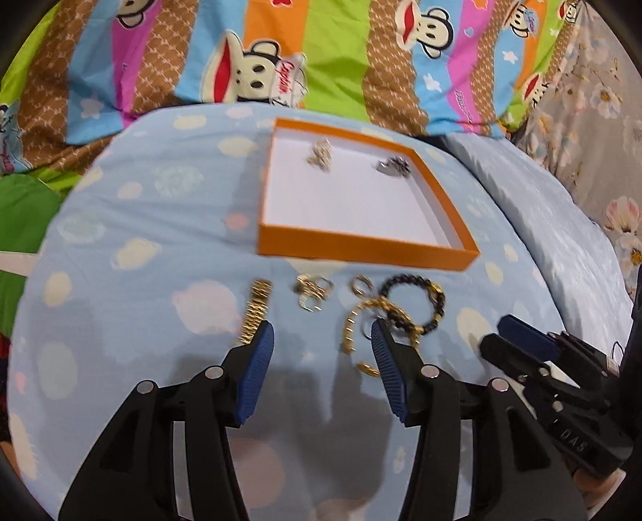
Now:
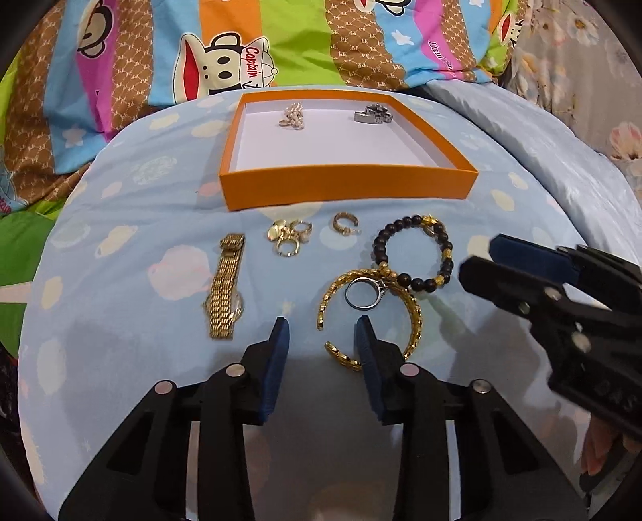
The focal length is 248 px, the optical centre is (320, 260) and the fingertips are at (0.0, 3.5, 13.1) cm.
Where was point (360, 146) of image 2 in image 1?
[379, 204]
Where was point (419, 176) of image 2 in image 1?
[429, 253]
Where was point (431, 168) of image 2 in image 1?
[441, 248]
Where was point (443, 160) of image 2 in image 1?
[451, 233]
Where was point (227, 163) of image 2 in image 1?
[263, 208]
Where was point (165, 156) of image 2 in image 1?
[190, 168]
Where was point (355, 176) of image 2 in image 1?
[379, 247]
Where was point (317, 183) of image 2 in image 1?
[342, 247]
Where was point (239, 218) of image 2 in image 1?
[268, 264]
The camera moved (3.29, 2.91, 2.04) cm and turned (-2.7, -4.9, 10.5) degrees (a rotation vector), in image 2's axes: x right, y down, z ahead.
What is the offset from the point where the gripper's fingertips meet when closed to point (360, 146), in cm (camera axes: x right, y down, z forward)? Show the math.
Same point in image 1: (379, 204)
Lens distortion: too large to triangulate
Depth by eye ≈ 23.5 cm
Right of the camera ≈ 4.1 cm
Down from the camera ≈ -11.7 cm
From the fingertips = (right, down, depth) - fingertips = (4.1, -11.7, 23.5) - (0.0, 3.5, 13.1) = (4.1, -15.2, 10.4) cm
Between the fingers? no
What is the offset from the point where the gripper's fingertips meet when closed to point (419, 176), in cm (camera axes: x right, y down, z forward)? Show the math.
Same point in image 1: (429, 253)
Lens distortion: too large to triangulate
Depth by eye ≈ 16.9 cm
Right of the camera ≈ 7.4 cm
Down from the camera ≈ -6.3 cm
From the fingertips = (right, down, depth) - fingertips = (7.4, -6.3, 16.9) - (0.0, 3.5, 13.1) = (7.4, -9.8, 3.8) cm
Between the fingers? no
